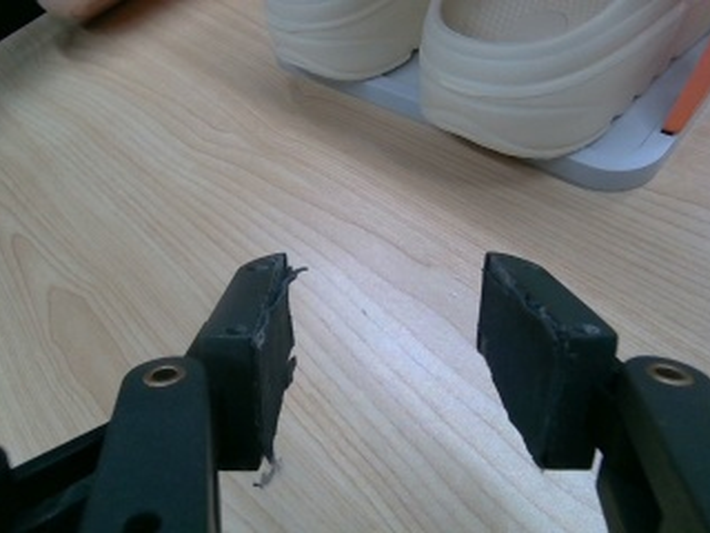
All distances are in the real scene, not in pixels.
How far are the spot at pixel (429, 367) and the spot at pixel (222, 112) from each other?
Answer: It's about 20.9 cm.
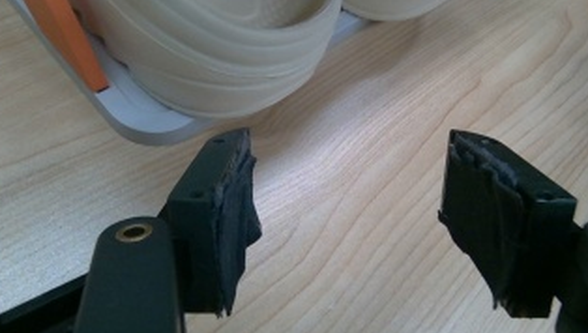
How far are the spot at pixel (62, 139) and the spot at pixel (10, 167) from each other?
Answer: It's about 2.0 cm.
